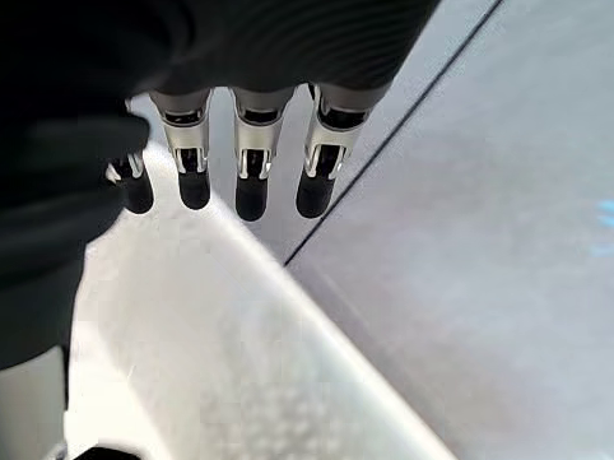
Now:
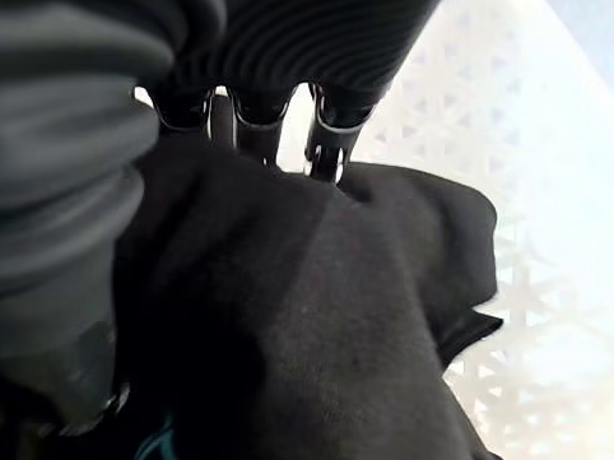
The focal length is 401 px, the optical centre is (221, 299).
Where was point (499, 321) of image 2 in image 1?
out of view
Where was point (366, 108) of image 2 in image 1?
on the gripper
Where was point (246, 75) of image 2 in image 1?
on the gripper
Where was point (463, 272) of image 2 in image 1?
out of view
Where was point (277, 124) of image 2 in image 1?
on the gripper
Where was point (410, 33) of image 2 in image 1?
on the gripper
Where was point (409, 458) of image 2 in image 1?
out of view
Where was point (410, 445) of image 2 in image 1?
out of view
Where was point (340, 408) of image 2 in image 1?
out of view
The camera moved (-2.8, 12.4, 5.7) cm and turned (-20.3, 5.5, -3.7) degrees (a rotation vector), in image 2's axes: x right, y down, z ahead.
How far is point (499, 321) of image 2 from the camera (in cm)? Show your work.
Match in image 1: out of view, so can't triangulate
Estimated depth ~ 16.6 cm
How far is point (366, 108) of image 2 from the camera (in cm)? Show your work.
Match in image 1: it moves with the camera, so can't triangulate
Estimated depth ~ 10.4 cm
